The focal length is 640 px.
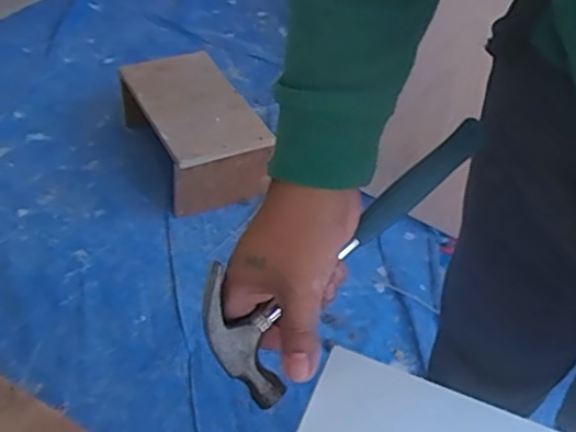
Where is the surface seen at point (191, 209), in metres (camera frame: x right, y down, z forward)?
(-0.206, -0.013, 1.363)

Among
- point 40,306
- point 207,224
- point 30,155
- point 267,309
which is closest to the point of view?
point 267,309

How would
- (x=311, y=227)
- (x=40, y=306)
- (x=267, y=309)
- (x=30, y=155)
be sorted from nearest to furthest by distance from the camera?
(x=311, y=227) → (x=267, y=309) → (x=40, y=306) → (x=30, y=155)

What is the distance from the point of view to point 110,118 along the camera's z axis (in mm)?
1633

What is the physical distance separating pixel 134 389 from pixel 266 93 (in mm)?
920

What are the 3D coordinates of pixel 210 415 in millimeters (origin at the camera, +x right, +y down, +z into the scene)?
(-131, 334, 1066)

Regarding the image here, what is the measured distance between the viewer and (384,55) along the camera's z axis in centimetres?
36.9

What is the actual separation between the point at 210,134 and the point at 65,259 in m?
0.395

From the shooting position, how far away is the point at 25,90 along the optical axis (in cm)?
172.2

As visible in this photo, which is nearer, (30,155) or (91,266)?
(91,266)

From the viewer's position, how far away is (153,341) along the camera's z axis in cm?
116.4

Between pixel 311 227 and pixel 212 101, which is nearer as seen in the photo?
pixel 311 227

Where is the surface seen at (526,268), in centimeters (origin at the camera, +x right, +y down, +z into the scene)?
(19.8, 4.4, 53.9)

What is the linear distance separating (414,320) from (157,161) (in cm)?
70.1

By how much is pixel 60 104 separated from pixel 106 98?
0.395 feet

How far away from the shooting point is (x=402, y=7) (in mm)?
360

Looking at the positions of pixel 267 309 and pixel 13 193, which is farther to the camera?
pixel 13 193

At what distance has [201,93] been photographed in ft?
4.773

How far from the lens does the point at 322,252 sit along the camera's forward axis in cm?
38.9

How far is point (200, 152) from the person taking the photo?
1.315 m

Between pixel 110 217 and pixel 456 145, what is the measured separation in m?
1.048

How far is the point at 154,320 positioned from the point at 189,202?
27.6 centimetres

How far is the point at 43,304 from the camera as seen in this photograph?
121.5 centimetres
